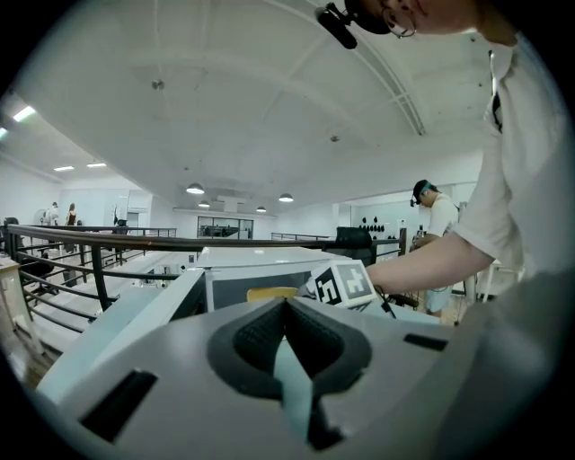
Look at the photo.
The estimated depth of the point at <278, 258> from the camera is 0.39 m.
The camera sees the point at <343, 108> at a depth of 2.13 m.
The range from the camera to the point at <321, 177> is 4.97 m.
In camera coordinates, the point at <239, 170> has a depth of 4.80 m.
